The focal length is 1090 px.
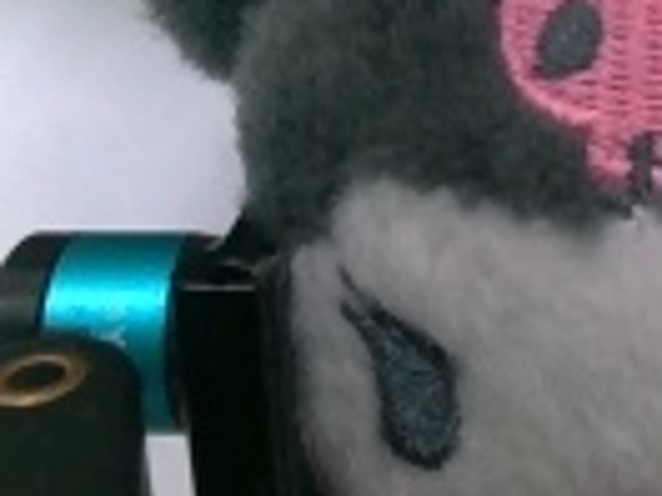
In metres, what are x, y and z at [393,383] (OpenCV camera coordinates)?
(0.004, 0.008, 0.065)

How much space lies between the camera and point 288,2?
0.07 m

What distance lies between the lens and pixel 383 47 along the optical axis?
64 mm

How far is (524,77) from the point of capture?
0.196 feet

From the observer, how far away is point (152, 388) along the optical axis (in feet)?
0.27

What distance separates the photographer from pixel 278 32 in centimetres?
7.0

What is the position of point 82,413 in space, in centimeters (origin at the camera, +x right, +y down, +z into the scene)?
(-1.5, 1.0, 7.2)

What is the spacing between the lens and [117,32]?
0.22 m

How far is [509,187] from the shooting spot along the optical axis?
2.33 inches

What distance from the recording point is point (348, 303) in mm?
66

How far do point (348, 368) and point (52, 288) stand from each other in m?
0.03

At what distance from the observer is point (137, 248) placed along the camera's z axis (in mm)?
87

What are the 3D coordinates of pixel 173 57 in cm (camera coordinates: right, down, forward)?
(-3.0, -3.8, 21.9)
